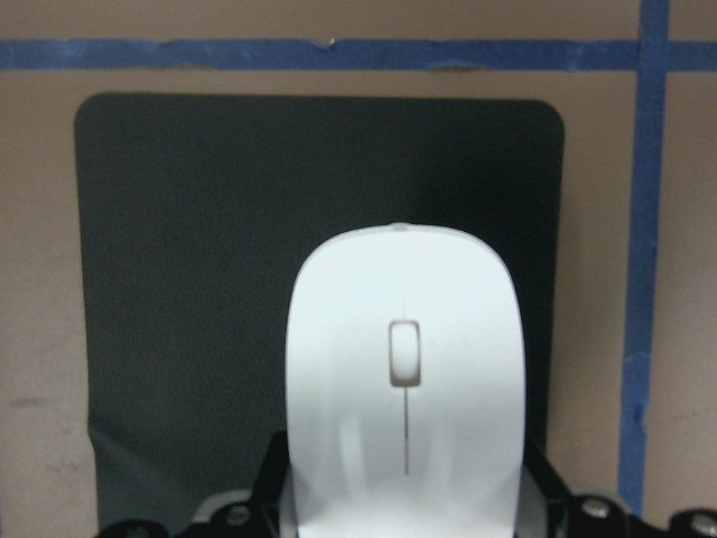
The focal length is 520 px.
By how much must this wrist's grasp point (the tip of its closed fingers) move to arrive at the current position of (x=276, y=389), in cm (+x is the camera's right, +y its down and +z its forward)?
(-4.2, -1.5, 2.6)

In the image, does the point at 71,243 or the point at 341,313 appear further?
the point at 71,243

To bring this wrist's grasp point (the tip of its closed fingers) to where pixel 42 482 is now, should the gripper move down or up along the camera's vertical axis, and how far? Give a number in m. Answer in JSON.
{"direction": "down", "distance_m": 0.021}

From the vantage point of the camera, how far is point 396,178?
179 millimetres

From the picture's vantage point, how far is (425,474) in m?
0.130

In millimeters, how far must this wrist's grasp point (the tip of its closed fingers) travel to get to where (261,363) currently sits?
59

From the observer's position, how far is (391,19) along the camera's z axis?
0.173 metres

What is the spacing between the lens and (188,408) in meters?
0.188

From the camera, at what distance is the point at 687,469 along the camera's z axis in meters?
0.192

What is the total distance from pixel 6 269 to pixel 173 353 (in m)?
0.065

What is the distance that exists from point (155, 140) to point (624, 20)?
0.535 feet

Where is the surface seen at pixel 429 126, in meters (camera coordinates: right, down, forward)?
(0.023, -0.048, 0.177)

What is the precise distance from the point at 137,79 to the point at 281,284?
0.276 ft

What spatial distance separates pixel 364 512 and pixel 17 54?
0.182 meters

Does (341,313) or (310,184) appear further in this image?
(310,184)

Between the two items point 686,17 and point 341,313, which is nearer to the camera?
point 341,313

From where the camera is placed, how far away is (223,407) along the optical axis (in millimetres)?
187

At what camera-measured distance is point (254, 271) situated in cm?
18.2

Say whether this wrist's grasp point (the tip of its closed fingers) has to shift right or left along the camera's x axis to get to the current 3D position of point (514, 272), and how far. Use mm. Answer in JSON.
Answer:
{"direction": "right", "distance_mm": 42}

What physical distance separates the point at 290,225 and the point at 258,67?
0.054 m

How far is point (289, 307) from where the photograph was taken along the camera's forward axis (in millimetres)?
183

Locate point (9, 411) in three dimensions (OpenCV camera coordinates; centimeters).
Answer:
(-12.8, 5.2, 18.8)

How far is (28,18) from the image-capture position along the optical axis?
6.78 inches

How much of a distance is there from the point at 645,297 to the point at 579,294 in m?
0.024

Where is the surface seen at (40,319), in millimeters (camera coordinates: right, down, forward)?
(-113, 18, 184)
